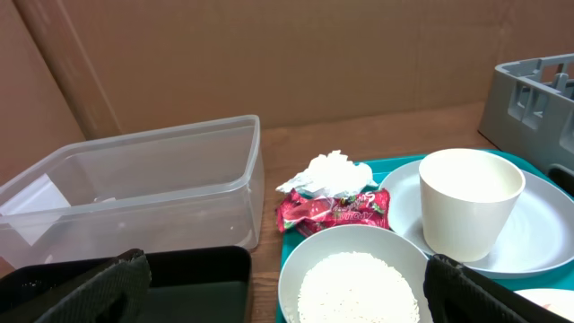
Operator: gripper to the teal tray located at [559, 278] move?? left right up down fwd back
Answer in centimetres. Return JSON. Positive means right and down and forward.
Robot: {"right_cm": 22.6, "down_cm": 12.1, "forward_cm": 10.4}
